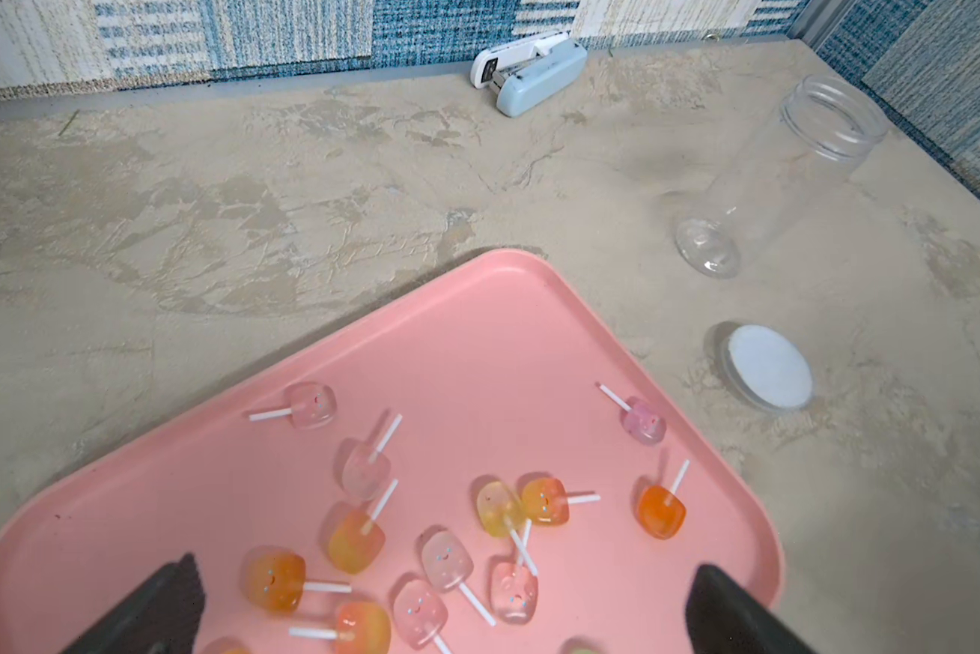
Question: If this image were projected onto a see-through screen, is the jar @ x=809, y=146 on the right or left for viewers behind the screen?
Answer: Left

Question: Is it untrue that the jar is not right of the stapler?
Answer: Yes

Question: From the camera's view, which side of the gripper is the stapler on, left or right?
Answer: Right

